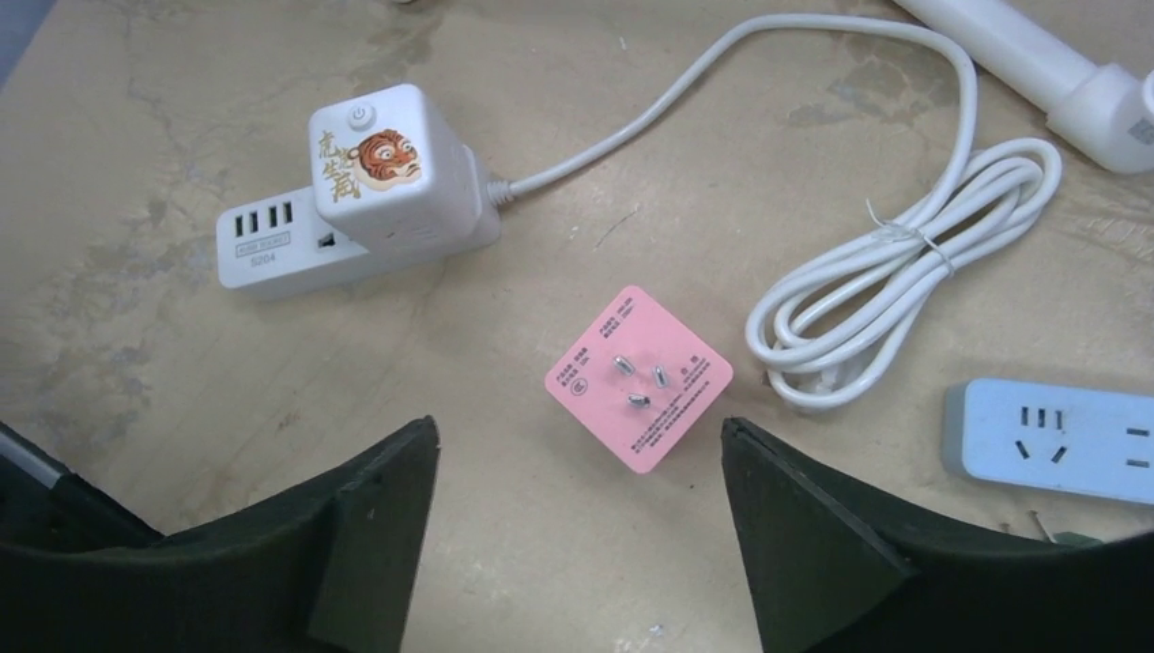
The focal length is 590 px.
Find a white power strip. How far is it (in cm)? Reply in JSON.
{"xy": [1040, 436], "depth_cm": 24.6}
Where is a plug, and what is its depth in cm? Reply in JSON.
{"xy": [395, 210], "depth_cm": 25.9}
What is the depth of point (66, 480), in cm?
35.1
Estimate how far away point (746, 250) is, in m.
0.311
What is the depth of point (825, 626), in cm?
8.2
